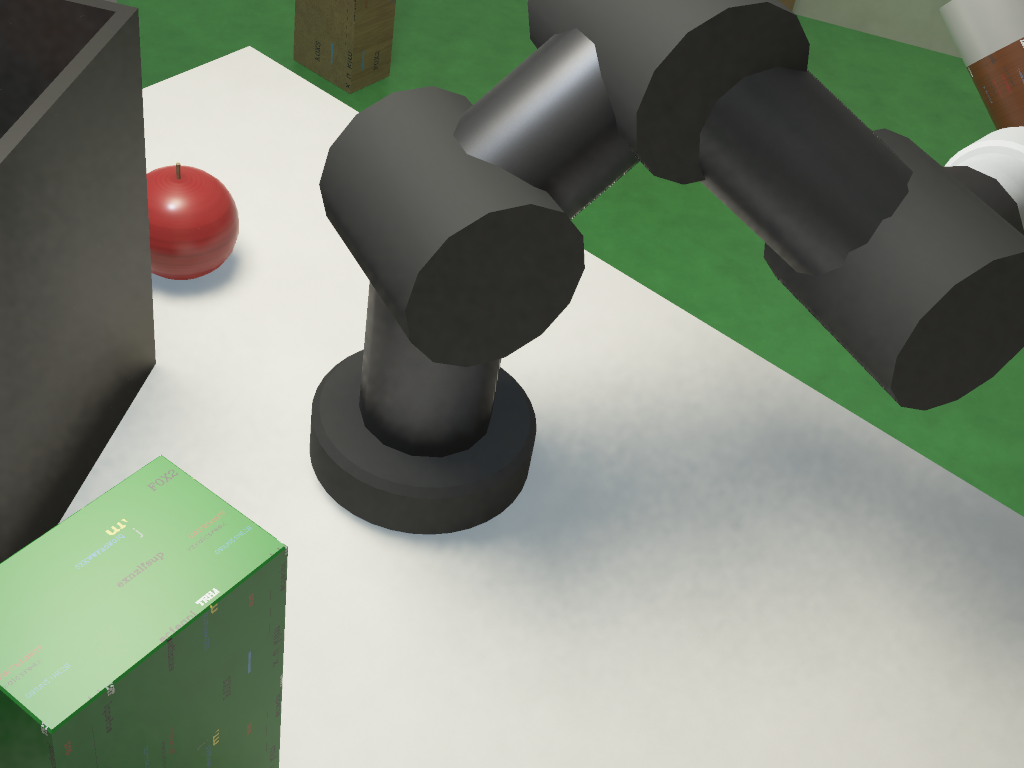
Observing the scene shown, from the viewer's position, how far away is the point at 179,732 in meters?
0.483

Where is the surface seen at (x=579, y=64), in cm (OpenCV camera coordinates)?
(3.0, -14.1, 61.5)

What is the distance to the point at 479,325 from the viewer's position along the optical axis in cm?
63.6

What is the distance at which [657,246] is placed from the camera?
2323mm

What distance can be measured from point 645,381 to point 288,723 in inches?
12.29

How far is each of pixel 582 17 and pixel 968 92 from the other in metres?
2.459

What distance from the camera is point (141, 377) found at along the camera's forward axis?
766mm

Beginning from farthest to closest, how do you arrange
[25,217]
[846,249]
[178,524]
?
[846,249], [25,217], [178,524]

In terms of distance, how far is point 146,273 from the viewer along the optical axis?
2.407ft

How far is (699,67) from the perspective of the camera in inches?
23.38

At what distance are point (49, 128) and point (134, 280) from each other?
0.153m

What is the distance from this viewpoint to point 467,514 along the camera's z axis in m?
0.712

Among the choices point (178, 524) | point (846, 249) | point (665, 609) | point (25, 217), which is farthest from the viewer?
point (665, 609)

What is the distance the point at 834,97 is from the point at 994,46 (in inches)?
10.57

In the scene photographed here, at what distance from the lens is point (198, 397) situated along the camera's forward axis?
30.32 inches

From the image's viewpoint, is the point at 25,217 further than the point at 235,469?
No

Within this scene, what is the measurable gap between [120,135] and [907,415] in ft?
5.398

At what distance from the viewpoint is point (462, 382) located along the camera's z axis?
0.681 m

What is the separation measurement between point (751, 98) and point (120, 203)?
0.303 m

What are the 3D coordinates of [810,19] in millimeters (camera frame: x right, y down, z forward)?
(644, -786, 3010)

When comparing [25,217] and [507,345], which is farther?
[507,345]

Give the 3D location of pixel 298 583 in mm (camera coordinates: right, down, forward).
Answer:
(-105, 98, 685)
